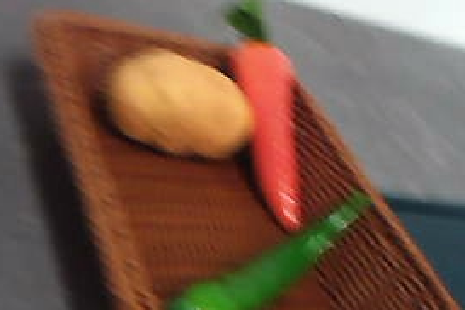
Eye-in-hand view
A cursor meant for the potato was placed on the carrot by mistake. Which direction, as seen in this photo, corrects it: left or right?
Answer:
left
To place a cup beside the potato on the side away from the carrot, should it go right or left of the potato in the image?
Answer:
left
